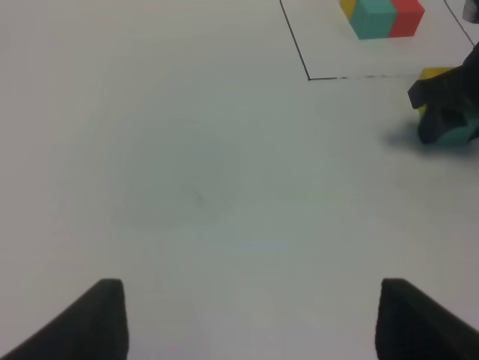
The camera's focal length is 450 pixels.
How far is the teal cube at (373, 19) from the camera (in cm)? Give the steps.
True size ~ 5.5 cm
Endpoints: (351, 19), (394, 19)
Size in the image = 394 - 351 = 43 px
Depth = focal length * true size / size in the image = 450 * 5.5 / 43 = 57.6 cm
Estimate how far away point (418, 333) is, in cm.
9.9
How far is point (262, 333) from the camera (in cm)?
34.5
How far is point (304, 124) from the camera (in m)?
0.485
